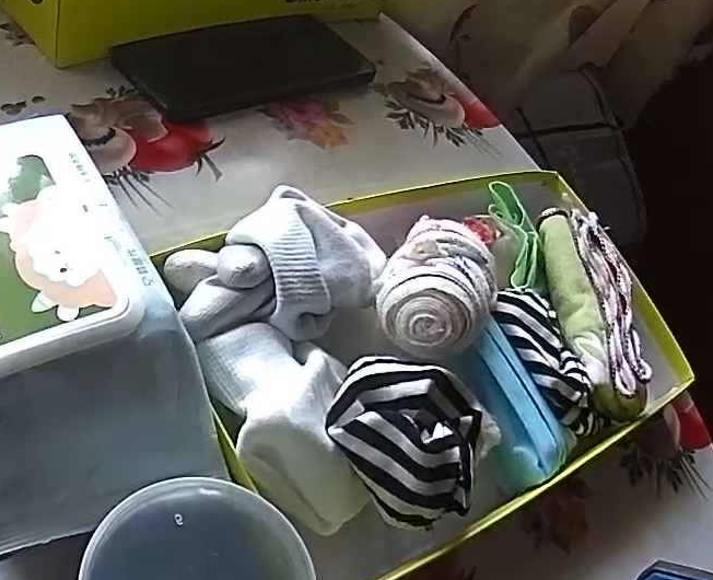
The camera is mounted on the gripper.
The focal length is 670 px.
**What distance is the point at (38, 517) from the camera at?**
19 centimeters from the camera.

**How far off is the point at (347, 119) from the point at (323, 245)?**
I get 18 centimeters.

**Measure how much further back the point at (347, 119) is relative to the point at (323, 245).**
Close to 16 centimeters.

